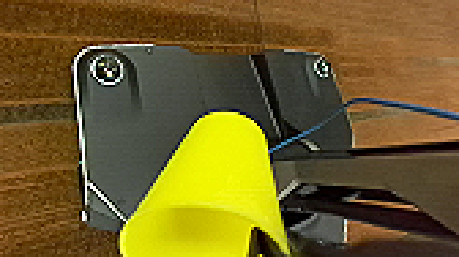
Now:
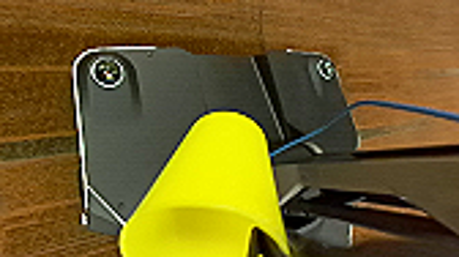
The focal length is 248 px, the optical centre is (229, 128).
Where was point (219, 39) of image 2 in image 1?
[214, 17]
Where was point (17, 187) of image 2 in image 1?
[12, 150]
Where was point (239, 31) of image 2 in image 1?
[233, 9]
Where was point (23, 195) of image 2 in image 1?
[18, 158]
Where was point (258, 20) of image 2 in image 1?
[252, 0]
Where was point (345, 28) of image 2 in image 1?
[339, 12]
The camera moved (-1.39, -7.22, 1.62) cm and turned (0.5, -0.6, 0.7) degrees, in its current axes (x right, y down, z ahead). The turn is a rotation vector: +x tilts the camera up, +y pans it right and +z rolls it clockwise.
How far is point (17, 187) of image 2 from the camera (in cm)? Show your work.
Same point in image 1: (12, 150)
Lens distortion: small
Corrected for the turn = (12, 150) rotated by (-0.5, 0.6, -0.7) degrees = (17, 155)
Disparity in y = 155 − 187 = -32 px
Pixels from centre = 155 − 128 = 27 px
Depth = (focal length × move down − pixels from centre × move ahead) ÷ disparity = (248 × (-7.22) − 27 × 1.62) ÷ (-32) = (-1790.56 − 43.74) ÷ (-32) = -1834.3 ÷ (-32) = 57.3 cm
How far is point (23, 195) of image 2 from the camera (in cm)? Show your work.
Same point in image 1: (18, 158)
Lens distortion: small
Corrected for the turn = (18, 158) rotated by (-0.5, 0.6, -0.7) degrees = (23, 162)
Disparity in y = 162 − 195 = -33 px
Pixels from centre = 162 − 128 = 34 px
Depth = (focal length × move down − pixels from centre × move ahead) ÷ disparity = (248 × (-7.22) − 34 × 1.62) ÷ (-33) = (-1790.56 − 55.08) ÷ (-33) = -1845.64 ÷ (-33) = 55.9 cm
